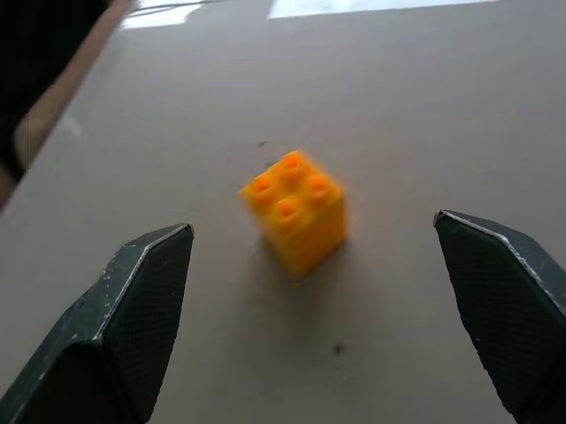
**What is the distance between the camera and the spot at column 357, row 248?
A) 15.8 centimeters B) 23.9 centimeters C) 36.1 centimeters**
A)

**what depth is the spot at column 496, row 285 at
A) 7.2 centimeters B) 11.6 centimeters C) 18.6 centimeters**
A)

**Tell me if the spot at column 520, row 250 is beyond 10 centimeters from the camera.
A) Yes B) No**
B)

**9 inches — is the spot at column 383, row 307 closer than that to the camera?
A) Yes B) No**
A)

